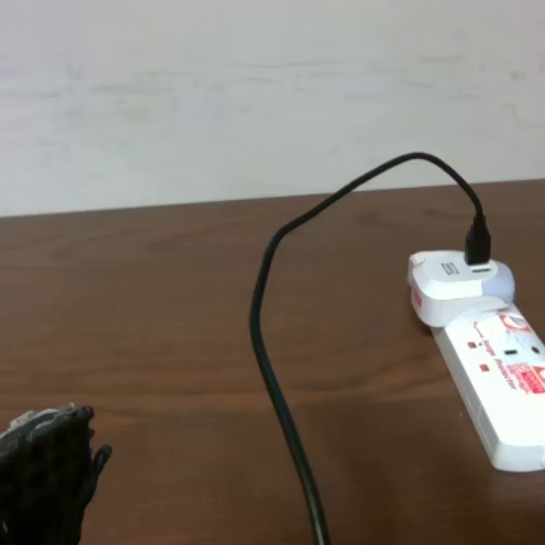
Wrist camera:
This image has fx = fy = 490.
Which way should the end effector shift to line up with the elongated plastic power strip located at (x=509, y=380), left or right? It's right for the elongated plastic power strip located at (x=509, y=380).
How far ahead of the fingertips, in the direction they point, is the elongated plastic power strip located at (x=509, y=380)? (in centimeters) About 17.2 cm, forward only.
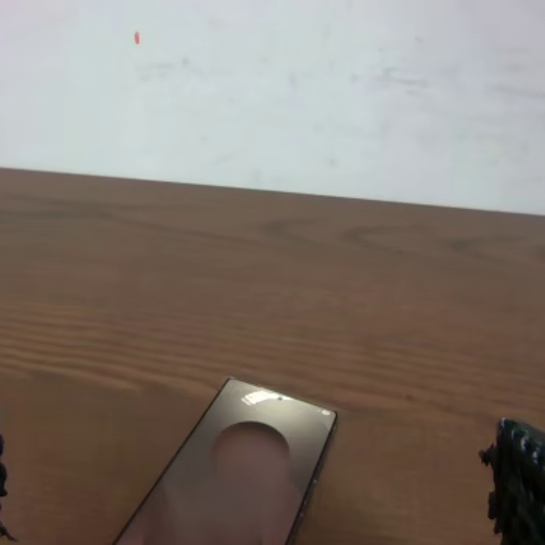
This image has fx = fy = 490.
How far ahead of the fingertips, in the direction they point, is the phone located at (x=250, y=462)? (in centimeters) About 12.9 cm, forward only.
